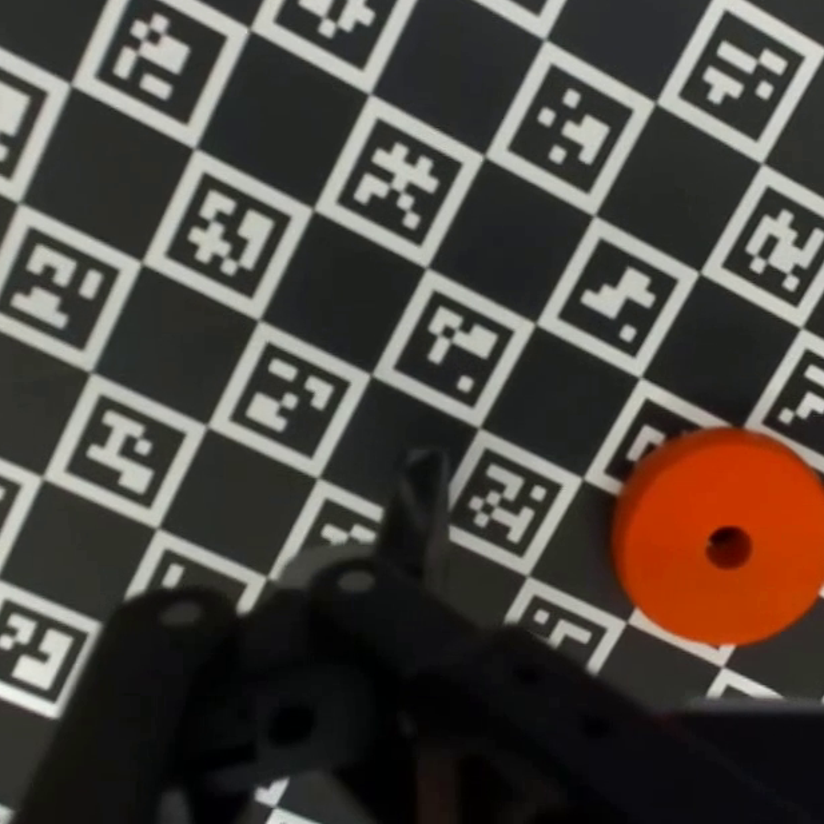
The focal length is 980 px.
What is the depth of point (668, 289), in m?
0.161
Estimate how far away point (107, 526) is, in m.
0.164
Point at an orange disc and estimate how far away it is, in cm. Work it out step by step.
Position in the image: (723, 518)
Edge pixels: (723, 429), (723, 644)
Size in the image = 644 - 429 = 215 px
Actual size ~ 3.7 cm
Depth = focal length * actual size / size in the image = 980 * 3.7 / 215 = 16.9 cm
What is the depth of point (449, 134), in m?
0.153
